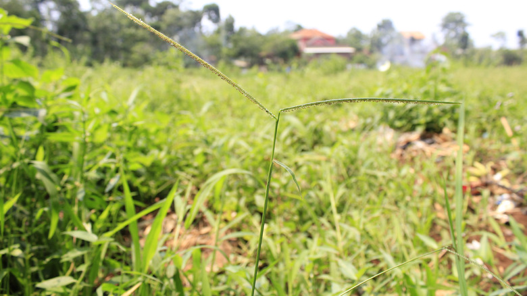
Q1. What's the distance to the green leaf at (133, 224) from the camera position? Use cm.
A1. 55.2

